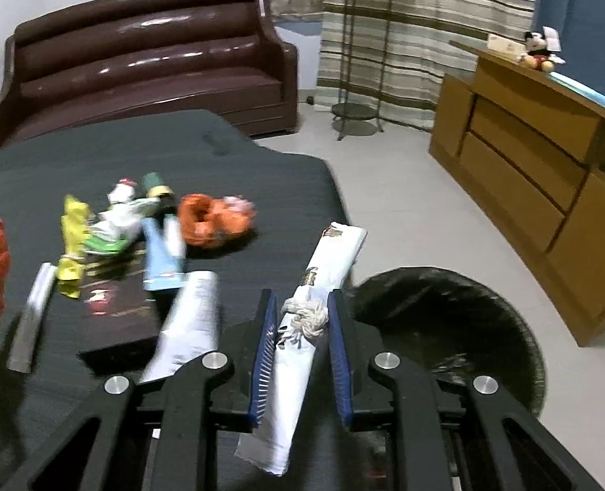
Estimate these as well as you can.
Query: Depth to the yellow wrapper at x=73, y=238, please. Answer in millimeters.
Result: 201 mm
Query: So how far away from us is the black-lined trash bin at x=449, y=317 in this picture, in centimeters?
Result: 35.0 cm
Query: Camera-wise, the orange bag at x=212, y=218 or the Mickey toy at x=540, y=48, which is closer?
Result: the orange bag
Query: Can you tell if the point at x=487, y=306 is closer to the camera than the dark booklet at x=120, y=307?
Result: no
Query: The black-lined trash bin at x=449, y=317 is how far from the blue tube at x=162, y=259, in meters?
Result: 0.317 m
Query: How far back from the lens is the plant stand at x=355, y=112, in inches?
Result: 67.1 in
